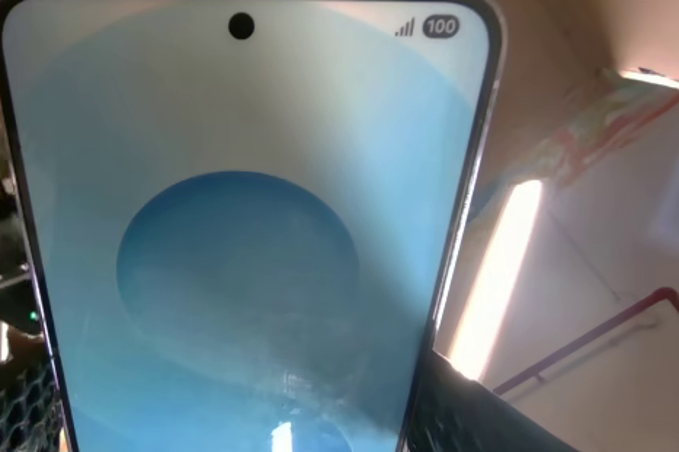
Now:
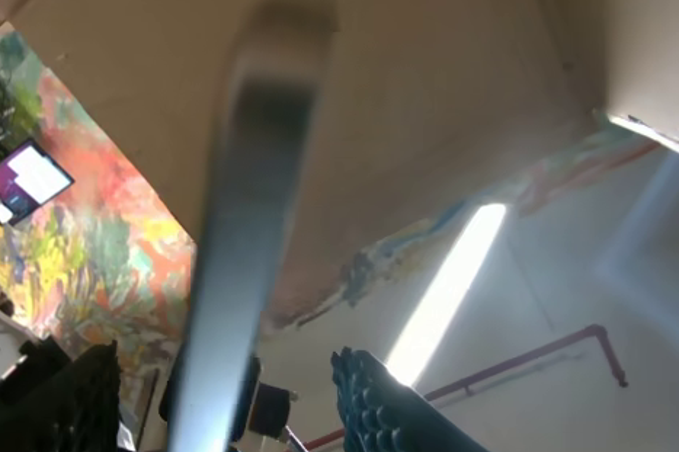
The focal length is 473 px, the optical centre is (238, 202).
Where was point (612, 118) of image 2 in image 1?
[625, 73]
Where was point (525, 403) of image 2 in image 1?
[604, 382]
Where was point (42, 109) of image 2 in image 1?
hidden
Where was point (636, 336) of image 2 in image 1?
out of view
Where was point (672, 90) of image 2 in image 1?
[676, 36]
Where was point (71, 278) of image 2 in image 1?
hidden
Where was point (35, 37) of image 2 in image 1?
hidden
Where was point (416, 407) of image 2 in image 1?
on the gripper
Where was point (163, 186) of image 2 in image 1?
hidden
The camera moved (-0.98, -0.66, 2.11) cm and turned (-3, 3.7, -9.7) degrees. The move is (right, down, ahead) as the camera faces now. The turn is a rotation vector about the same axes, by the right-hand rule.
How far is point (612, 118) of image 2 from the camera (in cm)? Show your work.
Match in image 1: (625, 73)
Lens distortion: too large to triangulate
Depth ≈ 82.6 cm
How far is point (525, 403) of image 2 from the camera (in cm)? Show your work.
Match in image 1: (604, 382)
Lens distortion: too large to triangulate
Depth ≈ 262.9 cm
